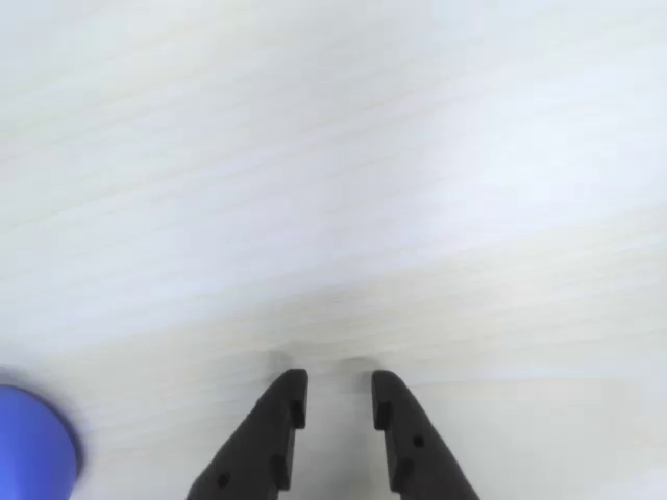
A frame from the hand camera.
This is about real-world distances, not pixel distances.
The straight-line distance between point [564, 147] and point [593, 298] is 5.2 cm.
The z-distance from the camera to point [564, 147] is 12.0 cm.
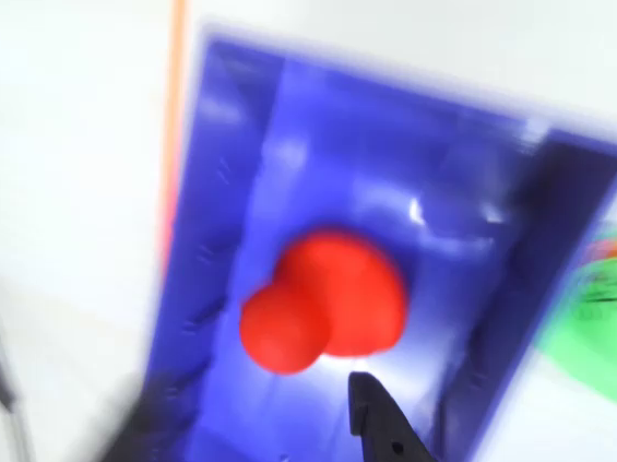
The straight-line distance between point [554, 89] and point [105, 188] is 21.8 cm.
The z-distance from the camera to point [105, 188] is 21.4 cm.
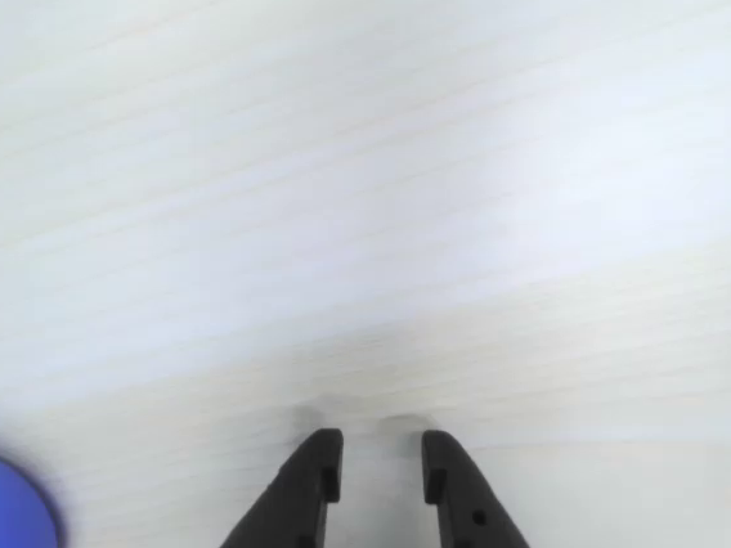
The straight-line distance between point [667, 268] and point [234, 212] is 12.4 cm.
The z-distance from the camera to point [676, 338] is 12.8 cm.
